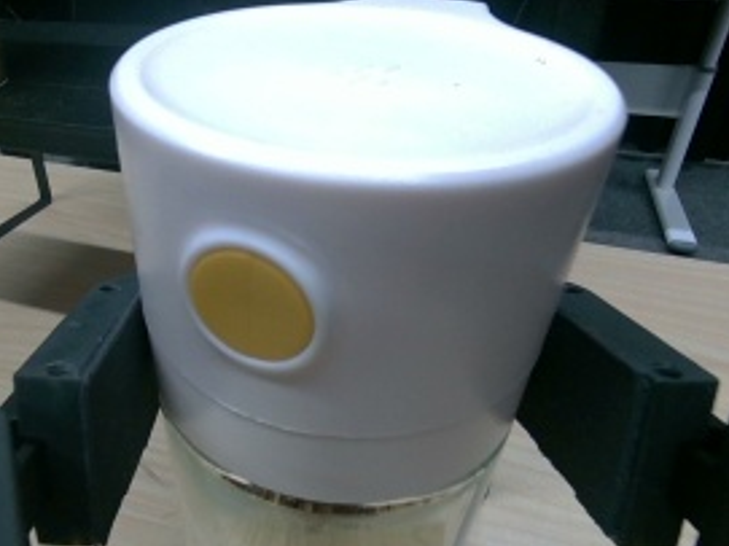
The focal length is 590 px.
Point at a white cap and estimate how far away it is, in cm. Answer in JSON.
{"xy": [275, 178], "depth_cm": 5.1}
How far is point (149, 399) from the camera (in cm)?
8.7
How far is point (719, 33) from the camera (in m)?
1.50
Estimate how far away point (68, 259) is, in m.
0.44
